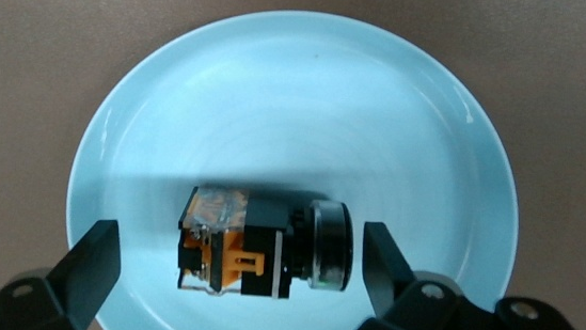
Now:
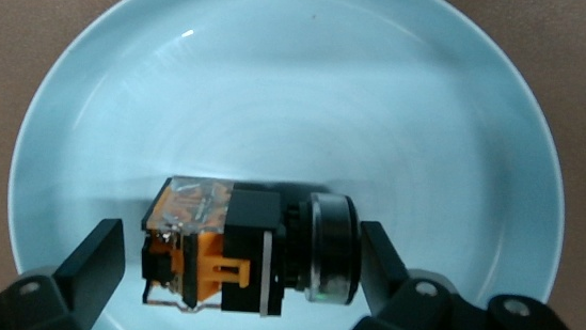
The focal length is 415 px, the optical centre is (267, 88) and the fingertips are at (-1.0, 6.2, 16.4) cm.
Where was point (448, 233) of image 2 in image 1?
[428, 228]
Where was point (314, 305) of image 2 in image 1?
[315, 291]
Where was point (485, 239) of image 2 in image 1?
[459, 228]
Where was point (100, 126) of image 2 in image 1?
[141, 143]
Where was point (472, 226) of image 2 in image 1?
[447, 221]
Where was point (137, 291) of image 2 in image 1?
[173, 277]
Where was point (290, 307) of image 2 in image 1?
[296, 292]
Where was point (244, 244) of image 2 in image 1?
[260, 241]
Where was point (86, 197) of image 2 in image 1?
[128, 190]
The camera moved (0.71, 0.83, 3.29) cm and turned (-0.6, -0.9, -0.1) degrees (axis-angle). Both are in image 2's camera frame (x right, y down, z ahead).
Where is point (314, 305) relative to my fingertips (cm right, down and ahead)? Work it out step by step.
Match in image 1: (315, 291)
Lens distortion: small
With the camera's turn undone = (315, 291) rotated by (0.6, 0.9, 0.1) degrees = (321, 286)
Shift in y = 286 - 305 = -19 px
Pixels from centre = 286 - 88 = 198 px
Depth = (focal length · move down - pixels from centre · move ahead) / shift = (415 · 0.83 - 198 · 3.29) / (-19) = (344.45 - 651.42) / (-19) = -306.97 / (-19) = 16.2 cm
Right of the camera = (x - centre x) · depth / focal length = (314 - 267) · 16.2 / 415 = 1.8 cm
Down from the camera = (y - centre y) · depth / focal length = (305 - 88) · 16.2 / 415 = 8.5 cm
Offset = (right, down, depth) - fingertips = (1.8, 8.5, 16.2) - (-1.0, 6.2, 16.4) = (2.8, 2.3, -0.2) cm
Is that point where the fingertips would close? no
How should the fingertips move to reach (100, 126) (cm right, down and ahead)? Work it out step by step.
Match in image 1: (141, 143)
Lens distortion: small
With the camera's turn undone = (141, 143) rotated by (0.6, 0.9, 0.1) degrees = (148, 138)
Shift in x = 148 - 100 = 48 px
Pixels from centre = 148 - 267 = -119 px
Depth = (focal length · move right - pixels from centre · move ahead) / shift = (415 · 0.71 - (-119) · 3.29) / 48 = (294.65 - (-391.51)) / 48 = 686.16 / 48 = 14.3 cm
Right of the camera = (x - centre x) · depth / focal length = (100 - 267) · 14.3 / 415 = -5.8 cm
Down from the camera = (y - centre y) · depth / focal length = (126 - 88) · 14.3 / 415 = 1.3 cm
Offset = (right, down, depth) - fingertips = (-5.8, 1.3, 14.3) - (-1.0, 6.2, 16.4) = (-4.8, -4.9, -2.1) cm
Is that point where the fingertips would close? no
